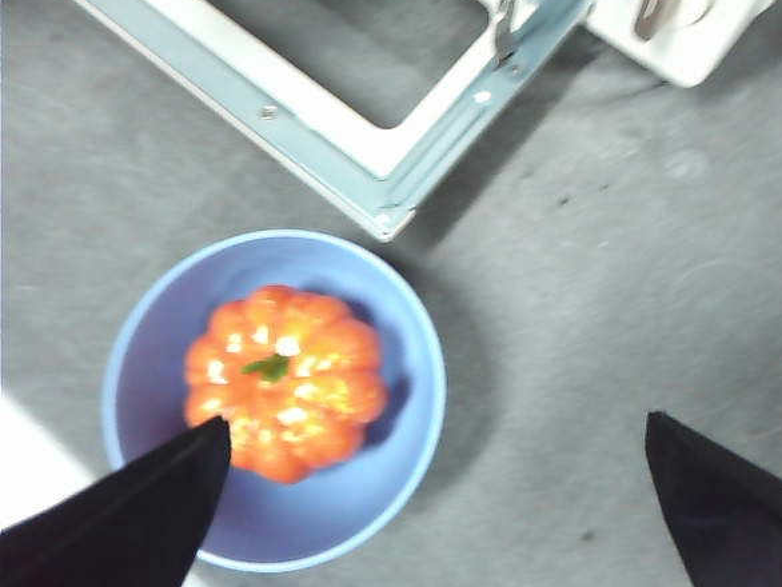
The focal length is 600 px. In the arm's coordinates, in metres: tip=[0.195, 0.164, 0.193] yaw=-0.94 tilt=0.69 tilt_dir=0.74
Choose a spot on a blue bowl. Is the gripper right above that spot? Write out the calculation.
Blue bowl: at (271, 527)
Spot straight below the gripper: (468, 464)
Gap right in the picture ~ -0.080 m
Gap up in the picture ~ -0.027 m
Picture right, in the arm's axes = (cos(yaw), sin(yaw)) = (cos(-0.94), sin(-0.94)) = (0.590, -0.808)
Picture up, in the arm's axes = (-sin(yaw), cos(yaw)) = (0.808, 0.590)
Move = gap right * picture right + gap up * picture up = -0.080 * (0.590, -0.808) + (-0.027) * (0.808, 0.590) = (-0.069, 0.049) m
Target = tip + move = (0.195, 0.164) + (-0.069, 0.049) = (0.126, 0.213) m
Length of the move = sqrt((-0.069)**2 + 0.049**2) = 0.085 m
Lined up (within 0.02 m)? 0.085 >= 0.02, so no
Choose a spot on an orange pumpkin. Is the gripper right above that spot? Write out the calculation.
Orange pumpkin: at (283, 364)
Spot straight below the gripper: (468, 464)
Gap right in the picture ~ -0.071 m
Gap up in the picture ~ 0.036 m
Picture right, in the arm's axes = (cos(yaw), sin(yaw)) = (cos(-0.94), sin(-0.94)) = (0.590, -0.808)
Picture up, in the arm's axes = (-sin(yaw), cos(yaw)) = (0.808, 0.590)
Move = gap right * picture right + gap up * picture up = -0.071 * (0.590, -0.808) + 0.036 * (0.808, 0.590) = (-0.013, 0.079) m
Target = tip + move = (0.195, 0.164) + (-0.013, 0.079) = (0.182, 0.243) m
Length of the move = sqrt((-0.013)**2 + 0.079**2) = 0.080 m
Lined up (within 0.02 m)? 0.080 >= 0.02, so no
